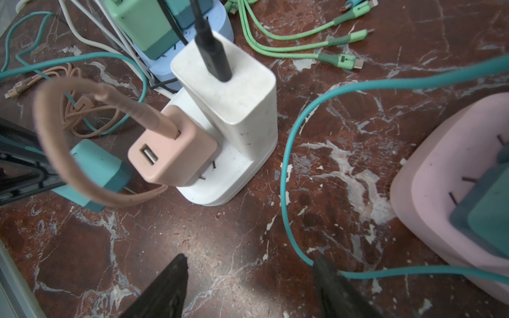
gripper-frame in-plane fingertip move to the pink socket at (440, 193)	right: 113 millimetres, then up: 25 millimetres
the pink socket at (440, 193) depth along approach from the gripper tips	22 millimetres
